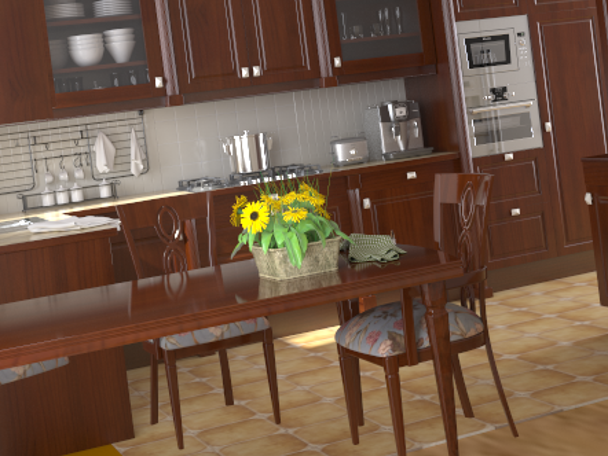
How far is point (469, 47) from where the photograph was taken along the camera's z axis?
21.8ft

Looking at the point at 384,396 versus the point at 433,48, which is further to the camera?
the point at 433,48

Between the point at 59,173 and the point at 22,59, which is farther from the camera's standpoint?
the point at 59,173

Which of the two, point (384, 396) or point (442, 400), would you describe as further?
point (384, 396)

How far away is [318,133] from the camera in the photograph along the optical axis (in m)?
6.97

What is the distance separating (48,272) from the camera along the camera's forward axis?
15.3 feet

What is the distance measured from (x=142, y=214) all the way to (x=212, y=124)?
8.71 feet

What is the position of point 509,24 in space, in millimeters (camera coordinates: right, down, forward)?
(1160, -1150, 6739)

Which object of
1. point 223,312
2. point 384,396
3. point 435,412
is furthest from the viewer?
point 384,396

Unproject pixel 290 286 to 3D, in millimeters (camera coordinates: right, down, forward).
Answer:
(-31, 143, 3069)

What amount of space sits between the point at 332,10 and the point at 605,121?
179 centimetres

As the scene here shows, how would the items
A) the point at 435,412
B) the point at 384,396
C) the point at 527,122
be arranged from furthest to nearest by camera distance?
the point at 527,122 > the point at 384,396 > the point at 435,412

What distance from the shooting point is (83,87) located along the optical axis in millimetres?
6028

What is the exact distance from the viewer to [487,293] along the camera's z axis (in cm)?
666

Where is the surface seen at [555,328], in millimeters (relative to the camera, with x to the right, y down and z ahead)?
(1170, 470, 5674)

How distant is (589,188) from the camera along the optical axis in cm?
533

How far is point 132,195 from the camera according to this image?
6491mm

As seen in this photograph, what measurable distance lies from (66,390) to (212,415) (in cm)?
61

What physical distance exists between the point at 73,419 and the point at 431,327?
2.02 meters

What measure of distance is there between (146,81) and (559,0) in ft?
7.99

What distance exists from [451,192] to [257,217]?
0.72m

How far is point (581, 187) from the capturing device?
22.8 feet

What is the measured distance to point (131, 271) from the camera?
6.04 meters
